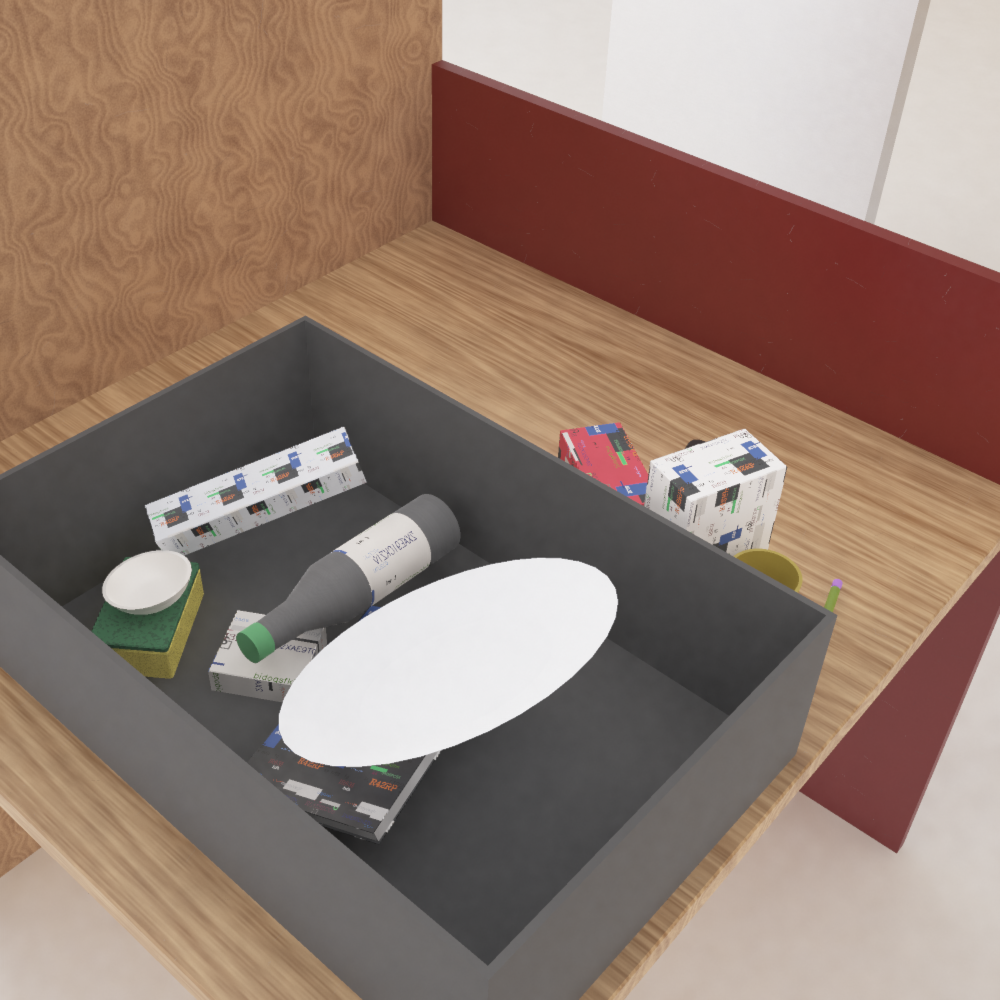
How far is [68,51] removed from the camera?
1212 mm

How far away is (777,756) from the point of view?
102.9 centimetres

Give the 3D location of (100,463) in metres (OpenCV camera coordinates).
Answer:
(-0.356, -0.033, 1.130)

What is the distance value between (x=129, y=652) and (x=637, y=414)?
2.060 ft

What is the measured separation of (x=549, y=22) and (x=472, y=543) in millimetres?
3256

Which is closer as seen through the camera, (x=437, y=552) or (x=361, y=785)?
(x=361, y=785)

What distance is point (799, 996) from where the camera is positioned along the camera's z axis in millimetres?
1595

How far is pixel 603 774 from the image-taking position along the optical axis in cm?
105.1

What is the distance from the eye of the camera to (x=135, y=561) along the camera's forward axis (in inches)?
44.82

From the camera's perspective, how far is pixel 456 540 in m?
1.19

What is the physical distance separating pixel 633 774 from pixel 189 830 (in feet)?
1.18

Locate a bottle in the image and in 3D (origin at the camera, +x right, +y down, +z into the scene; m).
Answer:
(357, 575), at (-0.124, 0.066, 1.105)

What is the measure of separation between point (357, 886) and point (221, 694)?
13.62 inches

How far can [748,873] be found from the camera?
1.73 meters

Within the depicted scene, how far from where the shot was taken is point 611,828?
1011 mm

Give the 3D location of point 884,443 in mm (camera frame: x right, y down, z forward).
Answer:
(427, -63, 1408)

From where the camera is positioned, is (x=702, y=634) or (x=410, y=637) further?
(x=702, y=634)

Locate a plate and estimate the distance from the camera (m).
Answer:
(448, 662), 0.937 m

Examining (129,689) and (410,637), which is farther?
(410,637)
